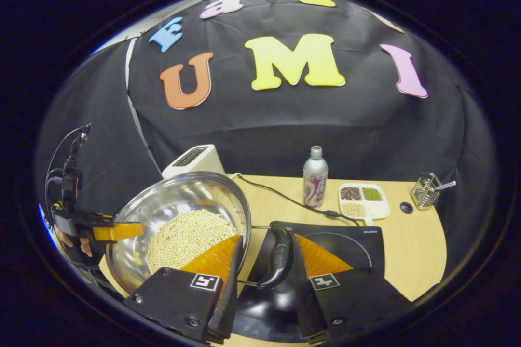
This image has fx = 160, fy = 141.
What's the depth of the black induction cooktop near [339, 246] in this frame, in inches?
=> 10.5 in
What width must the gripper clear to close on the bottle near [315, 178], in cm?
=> 6.2 cm
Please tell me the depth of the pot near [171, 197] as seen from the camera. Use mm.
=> 287 mm
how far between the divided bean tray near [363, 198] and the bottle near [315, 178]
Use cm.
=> 19.5 cm
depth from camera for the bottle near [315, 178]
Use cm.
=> 37.4 cm
